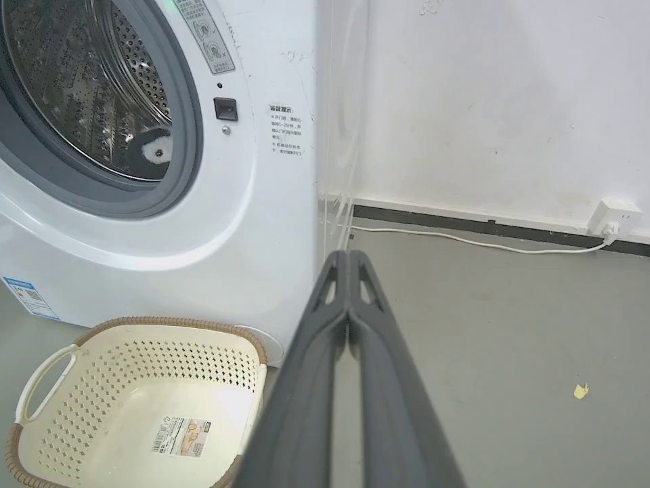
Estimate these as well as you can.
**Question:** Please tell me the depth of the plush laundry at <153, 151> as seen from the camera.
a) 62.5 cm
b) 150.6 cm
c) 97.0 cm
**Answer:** a) 62.5 cm

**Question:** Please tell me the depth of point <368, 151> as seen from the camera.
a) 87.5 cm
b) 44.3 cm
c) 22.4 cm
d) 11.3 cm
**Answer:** a) 87.5 cm

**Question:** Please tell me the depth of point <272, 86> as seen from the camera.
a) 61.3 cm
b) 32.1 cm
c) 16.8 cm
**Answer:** b) 32.1 cm

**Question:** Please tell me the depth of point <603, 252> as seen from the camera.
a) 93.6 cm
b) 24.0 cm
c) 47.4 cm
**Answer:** a) 93.6 cm

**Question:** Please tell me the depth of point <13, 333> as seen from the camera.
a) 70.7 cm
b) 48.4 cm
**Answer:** a) 70.7 cm

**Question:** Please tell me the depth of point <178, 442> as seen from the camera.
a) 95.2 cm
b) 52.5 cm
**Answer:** b) 52.5 cm

